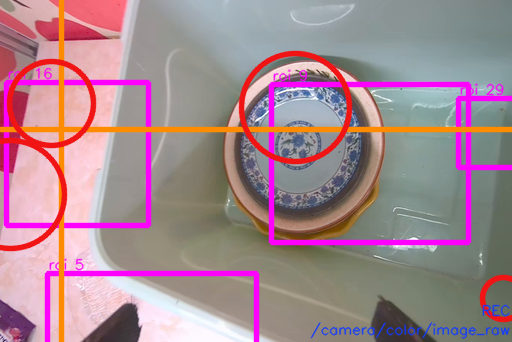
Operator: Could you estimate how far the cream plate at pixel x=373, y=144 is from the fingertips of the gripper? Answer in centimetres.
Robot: 21.0 cm, roughly.
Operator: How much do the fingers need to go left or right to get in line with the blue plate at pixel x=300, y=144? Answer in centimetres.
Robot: About 5.7 cm right.
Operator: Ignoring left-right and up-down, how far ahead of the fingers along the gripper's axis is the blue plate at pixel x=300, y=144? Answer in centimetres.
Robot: That'd be 21.5 cm.
